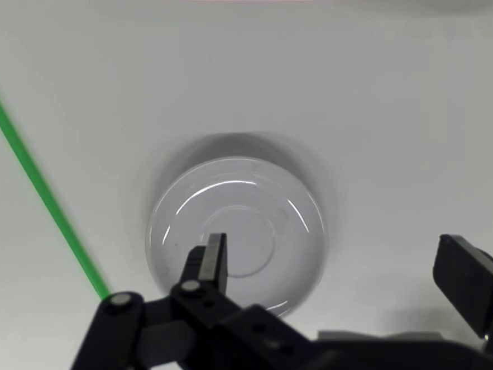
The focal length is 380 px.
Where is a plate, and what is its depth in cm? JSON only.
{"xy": [238, 197], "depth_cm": 31.1}
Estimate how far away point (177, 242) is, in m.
0.318
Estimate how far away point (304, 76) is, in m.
0.292
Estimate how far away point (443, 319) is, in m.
0.337
